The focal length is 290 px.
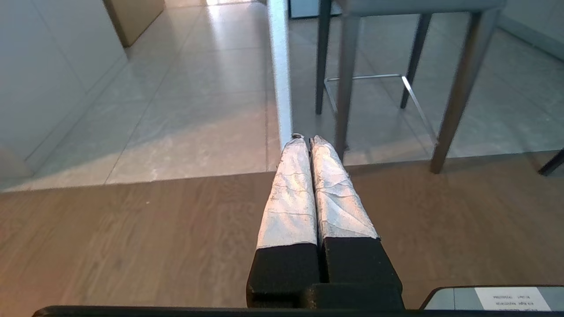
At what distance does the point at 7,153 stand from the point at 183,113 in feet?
2.227

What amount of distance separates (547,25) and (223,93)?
1.866 metres

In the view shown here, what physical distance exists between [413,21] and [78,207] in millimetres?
2418

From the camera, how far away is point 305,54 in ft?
5.999

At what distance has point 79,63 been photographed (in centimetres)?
143.3

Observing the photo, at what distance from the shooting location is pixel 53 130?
1240mm

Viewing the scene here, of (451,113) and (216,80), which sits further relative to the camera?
(216,80)

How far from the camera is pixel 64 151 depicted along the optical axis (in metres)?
1.221

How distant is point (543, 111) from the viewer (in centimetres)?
125.6

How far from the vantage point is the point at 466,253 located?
80.2 centimetres

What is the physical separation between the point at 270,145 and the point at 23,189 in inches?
37.79

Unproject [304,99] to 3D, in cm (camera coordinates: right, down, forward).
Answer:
(10.0, -31.7, 143.9)

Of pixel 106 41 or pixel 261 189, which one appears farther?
pixel 106 41

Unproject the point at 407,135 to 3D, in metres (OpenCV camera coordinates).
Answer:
(0.517, -0.110, 1.191)

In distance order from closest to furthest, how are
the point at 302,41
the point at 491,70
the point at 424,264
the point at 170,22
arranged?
the point at 424,264, the point at 491,70, the point at 302,41, the point at 170,22

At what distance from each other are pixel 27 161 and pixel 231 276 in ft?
3.229

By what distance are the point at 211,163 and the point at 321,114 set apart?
0.552 metres

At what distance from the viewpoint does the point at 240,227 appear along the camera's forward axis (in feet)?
2.945

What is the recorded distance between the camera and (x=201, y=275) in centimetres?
78.9

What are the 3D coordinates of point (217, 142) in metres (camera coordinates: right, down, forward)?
(-0.287, -0.082, 1.212)

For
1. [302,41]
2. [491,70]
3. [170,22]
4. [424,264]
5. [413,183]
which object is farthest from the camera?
[170,22]

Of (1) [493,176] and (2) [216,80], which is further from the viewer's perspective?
(2) [216,80]

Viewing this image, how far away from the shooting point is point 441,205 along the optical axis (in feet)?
3.031
